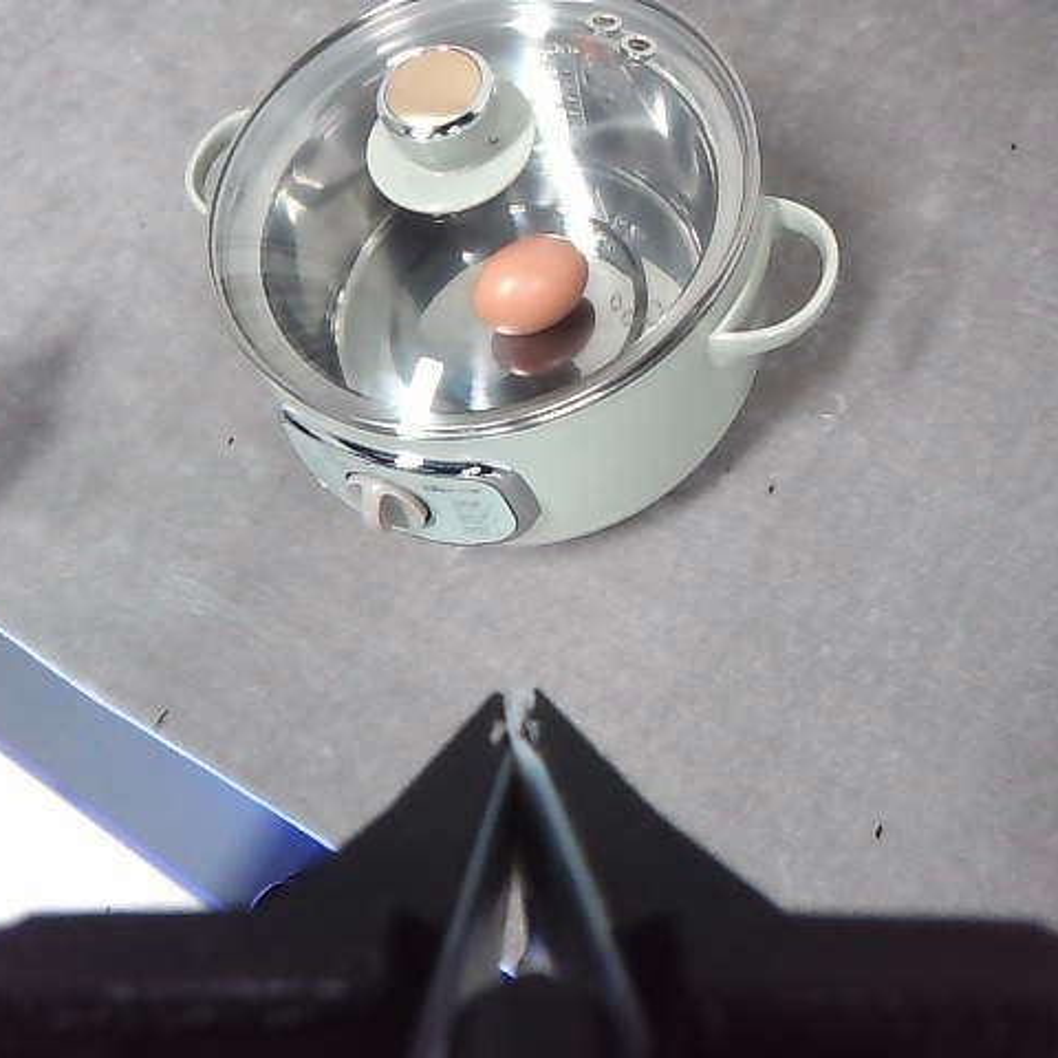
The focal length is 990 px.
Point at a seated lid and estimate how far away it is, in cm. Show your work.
Location: (483, 208)
Endpoints: (212, 218), (752, 218)
Apparent size = 752 - 212 = 540 px
Physical size ≈ 24.4 cm
Depth = focal length · physical size / apparent size = 990 · 24.4 / 540 = 44.7 cm
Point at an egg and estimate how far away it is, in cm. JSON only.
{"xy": [527, 285], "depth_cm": 47.5}
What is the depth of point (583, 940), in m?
0.085
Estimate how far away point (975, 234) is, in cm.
53.1
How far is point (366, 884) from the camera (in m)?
0.082
